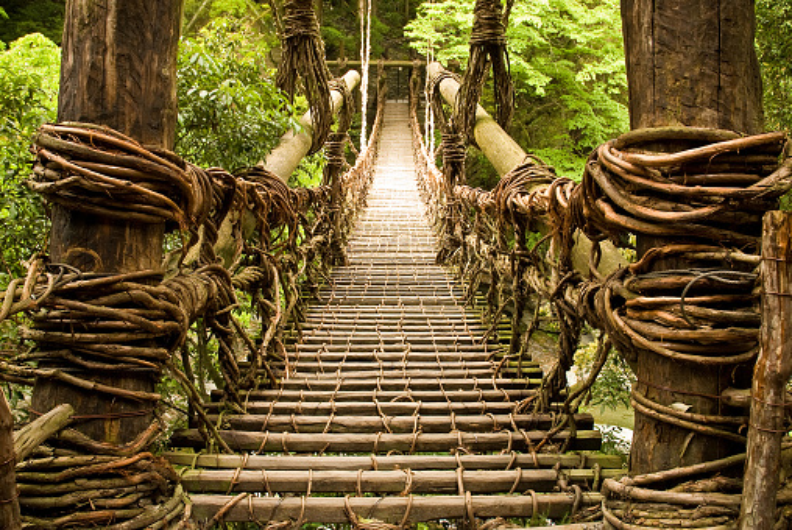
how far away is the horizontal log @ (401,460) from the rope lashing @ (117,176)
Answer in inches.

71.8in

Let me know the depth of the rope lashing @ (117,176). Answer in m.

That's 2.979m.

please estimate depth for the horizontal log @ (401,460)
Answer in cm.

It's 383.0cm away.

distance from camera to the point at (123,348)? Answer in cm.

Roughly 298.4cm.

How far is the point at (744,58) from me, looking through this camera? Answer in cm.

It's about 298.4cm away.

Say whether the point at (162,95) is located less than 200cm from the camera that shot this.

no

